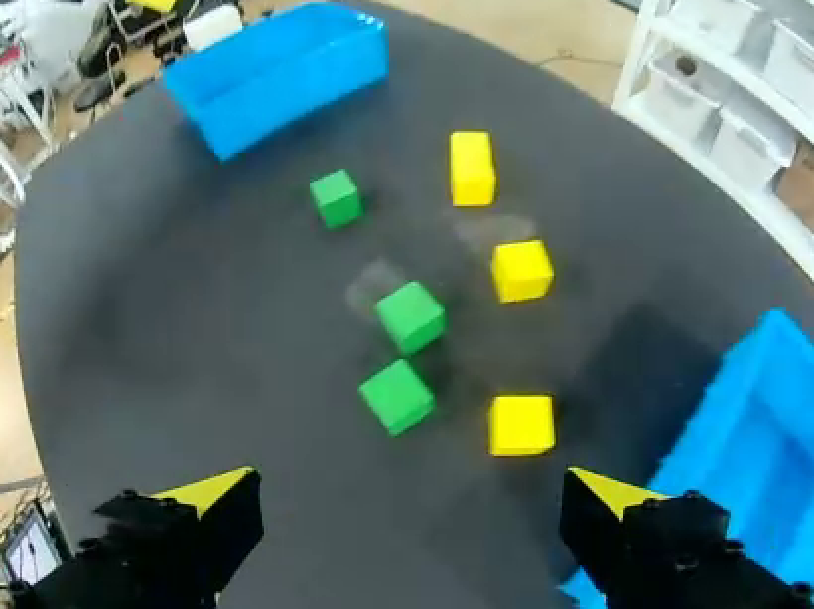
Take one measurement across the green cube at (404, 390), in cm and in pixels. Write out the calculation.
True span ~ 3.3 cm
Endpoints: (375, 413), (421, 379)
Span in pixels = sqrt((421 - 375)**2 + (413 - 379)**2) = 57 px
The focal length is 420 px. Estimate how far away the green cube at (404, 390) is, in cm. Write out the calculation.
Depth = focal length * true span / span in pixels = 420 * 3.3 / 57 = 24.3 cm
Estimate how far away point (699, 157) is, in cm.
119.4
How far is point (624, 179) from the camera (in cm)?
34.1
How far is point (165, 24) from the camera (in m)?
2.17
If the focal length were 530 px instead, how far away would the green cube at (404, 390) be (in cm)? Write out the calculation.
Depth = focal length * true span / span in pixels = 530 * 3.3 / 57 = 30.7 cm
